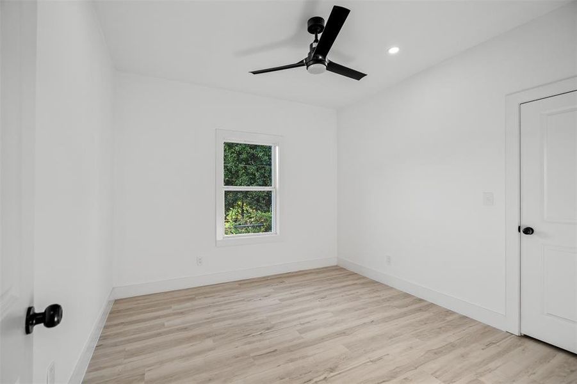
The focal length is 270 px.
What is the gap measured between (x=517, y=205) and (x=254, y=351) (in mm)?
2662

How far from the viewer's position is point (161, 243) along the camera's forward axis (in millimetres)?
3561

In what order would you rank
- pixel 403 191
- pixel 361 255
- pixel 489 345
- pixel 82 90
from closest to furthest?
pixel 82 90 < pixel 489 345 < pixel 403 191 < pixel 361 255

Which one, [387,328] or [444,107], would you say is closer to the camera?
[387,328]

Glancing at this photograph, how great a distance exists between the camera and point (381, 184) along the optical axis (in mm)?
3992

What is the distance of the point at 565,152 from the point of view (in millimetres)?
2223

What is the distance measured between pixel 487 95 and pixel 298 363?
304 centimetres

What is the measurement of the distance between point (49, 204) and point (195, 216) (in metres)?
2.41

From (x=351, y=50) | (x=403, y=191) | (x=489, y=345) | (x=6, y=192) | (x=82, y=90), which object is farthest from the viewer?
(x=403, y=191)

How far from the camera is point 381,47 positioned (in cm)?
285

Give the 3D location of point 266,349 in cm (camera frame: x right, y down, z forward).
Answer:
(-19, 131, 226)

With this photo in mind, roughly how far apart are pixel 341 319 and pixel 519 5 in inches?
125

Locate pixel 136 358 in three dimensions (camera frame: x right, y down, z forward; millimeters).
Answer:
(-1190, 1303, 2141)

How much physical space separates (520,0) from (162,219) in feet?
13.8

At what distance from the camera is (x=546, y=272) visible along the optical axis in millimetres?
2328

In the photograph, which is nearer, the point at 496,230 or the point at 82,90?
the point at 82,90

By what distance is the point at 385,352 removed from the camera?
222cm

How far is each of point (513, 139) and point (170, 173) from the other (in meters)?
3.82

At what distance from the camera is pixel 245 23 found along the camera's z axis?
2.46 metres

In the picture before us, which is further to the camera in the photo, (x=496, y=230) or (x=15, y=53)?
(x=496, y=230)

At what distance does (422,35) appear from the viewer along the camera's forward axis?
2.62 m

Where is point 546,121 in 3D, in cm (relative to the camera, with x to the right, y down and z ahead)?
(221, -61, 234)

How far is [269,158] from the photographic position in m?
4.40
